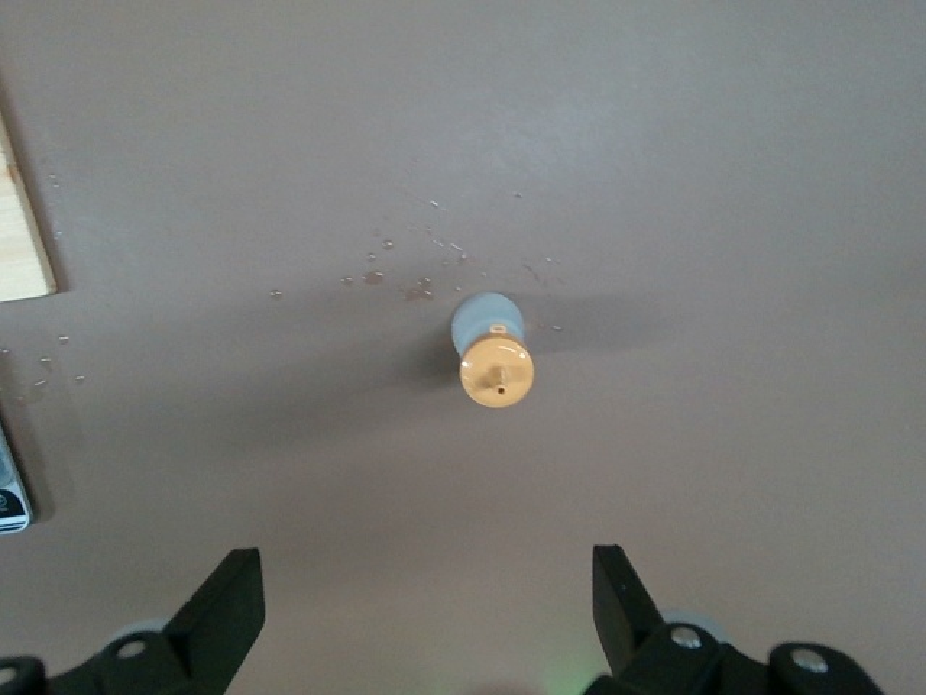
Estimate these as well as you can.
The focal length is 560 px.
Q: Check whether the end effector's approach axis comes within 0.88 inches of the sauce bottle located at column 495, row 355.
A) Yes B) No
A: B
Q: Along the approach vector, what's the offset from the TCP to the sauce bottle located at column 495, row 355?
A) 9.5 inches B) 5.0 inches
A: A
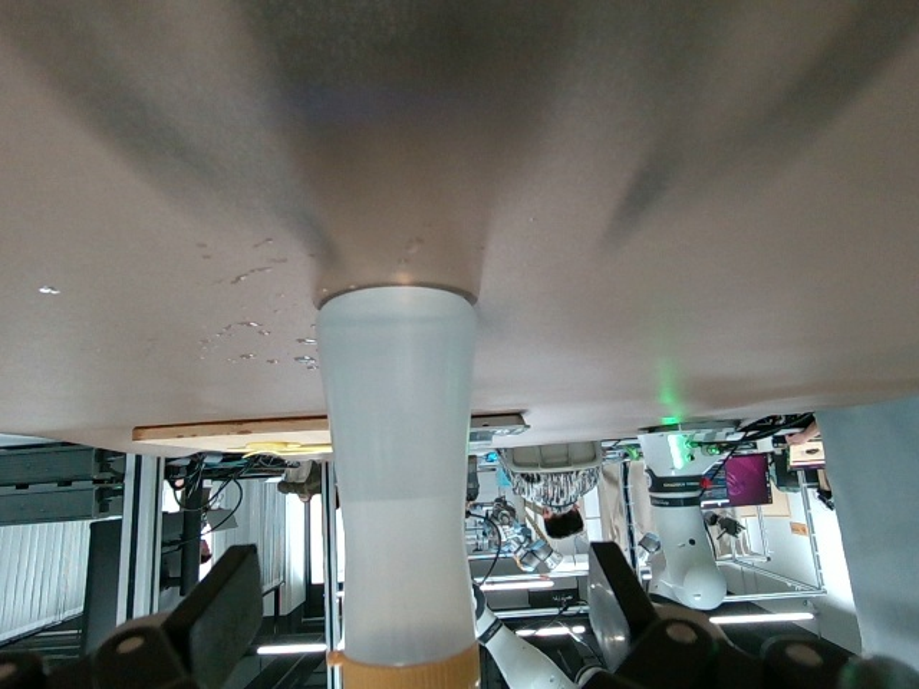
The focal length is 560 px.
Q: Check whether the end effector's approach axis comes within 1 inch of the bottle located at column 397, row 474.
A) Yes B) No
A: A
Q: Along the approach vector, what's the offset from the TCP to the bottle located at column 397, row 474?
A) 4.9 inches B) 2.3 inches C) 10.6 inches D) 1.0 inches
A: B
